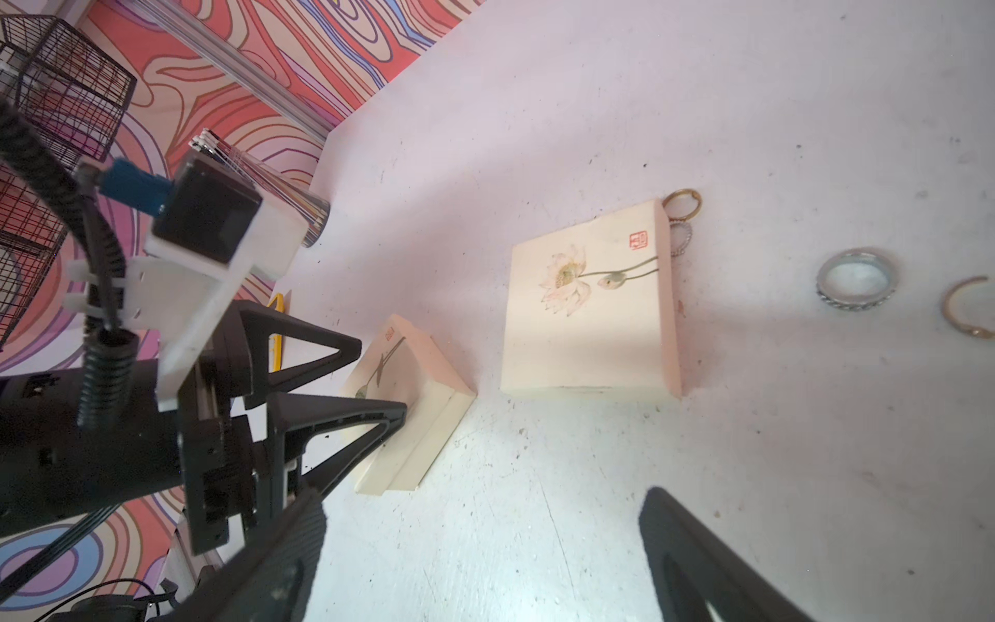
Q1. The gripper should point straight at the flower box at <591, 323>. How far must it move in each in-plane direction (inches)?
A1. 2.2 to the right and 0.1 up

Q2. Estimate how much forward motion is left before the fingertips come level with the flower box at <591, 323>. Use inches.
A2. 3.8

